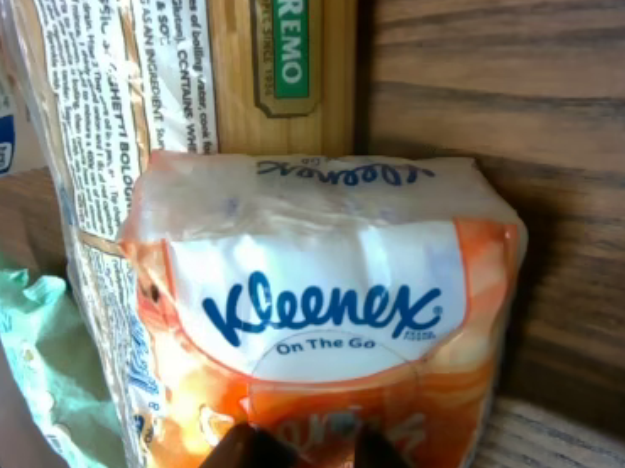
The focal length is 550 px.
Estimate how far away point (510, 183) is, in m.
0.084
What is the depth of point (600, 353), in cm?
8.3
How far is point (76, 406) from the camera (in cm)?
22.0
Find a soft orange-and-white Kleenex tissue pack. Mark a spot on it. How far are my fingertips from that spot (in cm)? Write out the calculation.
Where the fingertips would meet: pixel (308, 457), depth ≈ 9.5 cm
Soft orange-and-white Kleenex tissue pack: pixel (326, 266), depth ≈ 7.3 cm
Forward = object depth - fingertip depth = 7.3 - 9.5 = -2.2 cm
Right of the fingertips ≈ 0.2 cm
Down from the fingertips ≈ -3.4 cm
Distance = √(forward² + right² + down²) = √((-2.2)² + 0.2² + (-3.4)²) = 4.1 cm
